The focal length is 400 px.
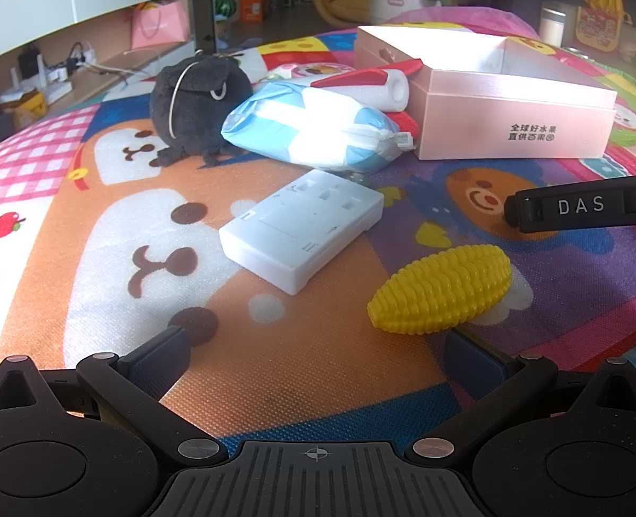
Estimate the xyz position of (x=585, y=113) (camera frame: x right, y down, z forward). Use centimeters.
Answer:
(22.2, -11.6, 26.0)

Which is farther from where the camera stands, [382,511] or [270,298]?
[270,298]

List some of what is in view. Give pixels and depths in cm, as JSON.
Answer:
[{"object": "cartoon mat", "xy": [48, 215], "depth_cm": 22.4}]

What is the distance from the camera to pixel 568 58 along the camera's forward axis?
547 mm

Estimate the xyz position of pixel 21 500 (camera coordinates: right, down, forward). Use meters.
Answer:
(-0.044, 0.038, 0.039)

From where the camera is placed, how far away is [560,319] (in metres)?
0.16

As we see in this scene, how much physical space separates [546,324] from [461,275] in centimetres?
5.7

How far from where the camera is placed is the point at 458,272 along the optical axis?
0.486 ft

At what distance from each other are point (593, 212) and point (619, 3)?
2.48 m

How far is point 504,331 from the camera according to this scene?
15.9 cm

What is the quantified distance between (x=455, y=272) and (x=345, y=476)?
108mm

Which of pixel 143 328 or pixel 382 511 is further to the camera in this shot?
pixel 143 328

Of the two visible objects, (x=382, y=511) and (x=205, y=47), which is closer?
(x=382, y=511)

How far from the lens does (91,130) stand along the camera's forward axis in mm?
317

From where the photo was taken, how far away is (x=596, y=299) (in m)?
0.17

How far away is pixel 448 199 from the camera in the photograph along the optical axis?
0.24 m

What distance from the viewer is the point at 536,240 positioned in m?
0.20

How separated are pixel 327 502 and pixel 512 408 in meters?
0.05
